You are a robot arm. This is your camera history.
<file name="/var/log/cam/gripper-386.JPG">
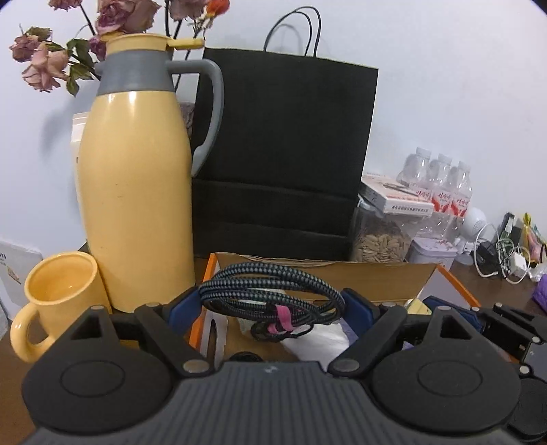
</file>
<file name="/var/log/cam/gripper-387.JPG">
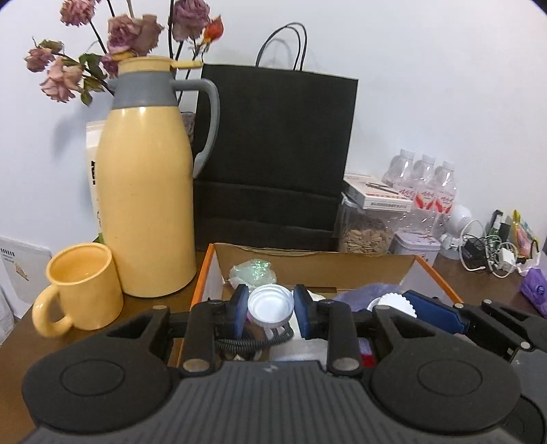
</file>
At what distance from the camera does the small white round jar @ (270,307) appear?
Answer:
About 12.8 cm
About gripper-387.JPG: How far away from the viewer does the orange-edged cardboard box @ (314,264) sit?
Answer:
About 36.0 cm
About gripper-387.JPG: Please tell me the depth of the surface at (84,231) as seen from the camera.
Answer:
About 57.1 cm
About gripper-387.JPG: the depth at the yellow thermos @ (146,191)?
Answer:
About 26.7 cm
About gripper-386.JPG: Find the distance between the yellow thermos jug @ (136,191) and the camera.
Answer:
About 21.8 cm
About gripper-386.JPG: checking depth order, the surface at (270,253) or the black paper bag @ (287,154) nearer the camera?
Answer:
The black paper bag @ (287,154)
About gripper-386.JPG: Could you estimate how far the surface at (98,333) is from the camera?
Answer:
About 7.7 cm
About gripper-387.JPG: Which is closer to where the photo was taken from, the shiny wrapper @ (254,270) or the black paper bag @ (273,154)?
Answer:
The shiny wrapper
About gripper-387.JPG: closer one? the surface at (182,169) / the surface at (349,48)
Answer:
The surface at (182,169)
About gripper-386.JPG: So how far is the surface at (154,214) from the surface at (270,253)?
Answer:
About 21.1 cm
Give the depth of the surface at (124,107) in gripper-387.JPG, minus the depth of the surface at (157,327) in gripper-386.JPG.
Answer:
15.9 cm
